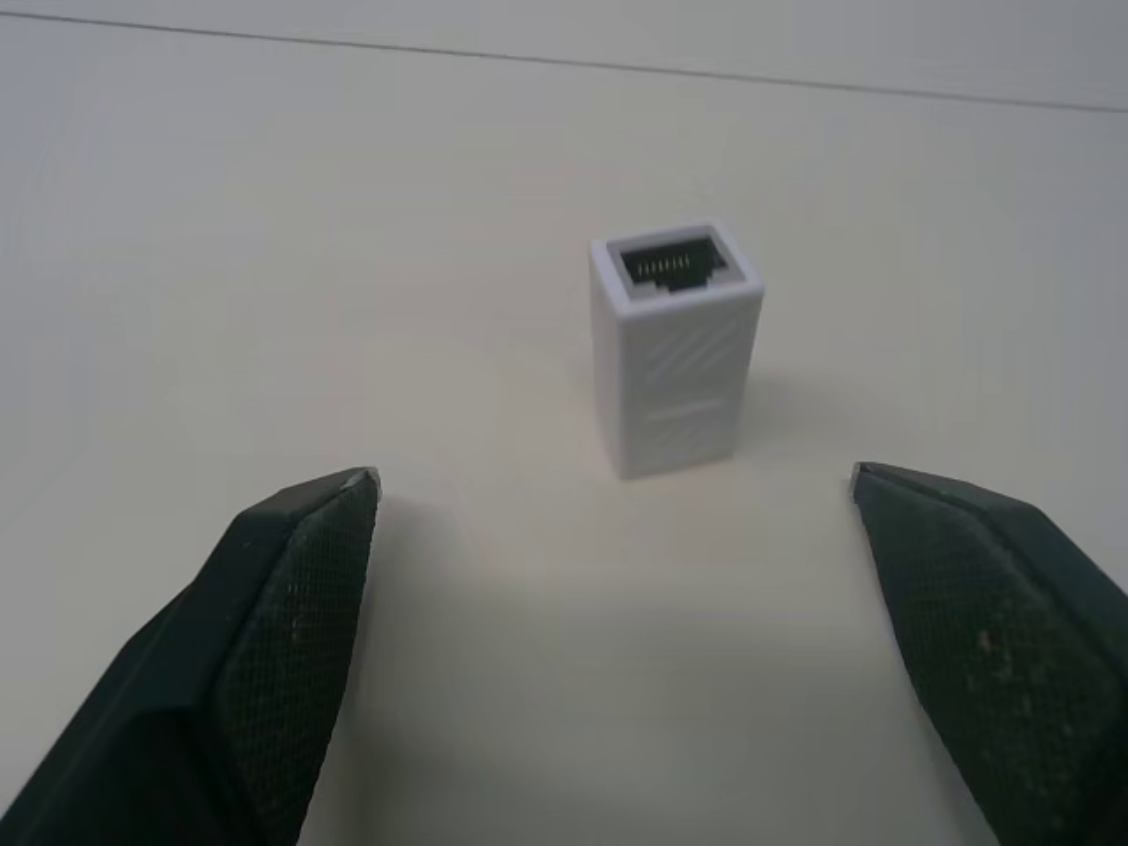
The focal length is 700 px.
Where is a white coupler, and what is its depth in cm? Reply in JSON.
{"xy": [681, 344], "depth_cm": 10.0}
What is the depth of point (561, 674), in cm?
9.9
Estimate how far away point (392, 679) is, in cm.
10.0
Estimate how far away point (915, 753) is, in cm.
8.9
